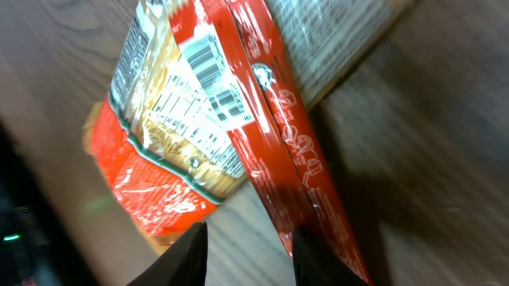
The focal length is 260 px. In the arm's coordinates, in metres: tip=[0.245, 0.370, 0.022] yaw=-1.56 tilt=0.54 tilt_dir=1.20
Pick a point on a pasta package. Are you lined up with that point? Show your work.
Pasta package: at (228, 40)
Where the gripper would land: (283, 203)
Error right in the image ≈ -0.005 m
Error up in the image ≈ 0.068 m
Image right, in the arm's axes = (cos(yaw), sin(yaw)) = (cos(-1.56), sin(-1.56)) = (0.011, -1.000)
Image up, in the arm's axes = (-sin(yaw), cos(yaw)) = (1.000, 0.011)
Move = error right * image right + error up * image up = -0.005 * (0.011, -1.000) + 0.068 * (1.000, 0.011) = (0.068, 0.006) m
New position = tip + move = (0.245, 0.370) + (0.068, 0.006) = (0.313, 0.376) m
Length of the move = sqrt(0.068^2 + 0.006^2) = 0.068 m
Lined up (within 0.02 m)? 0.068 >= 0.02, so no
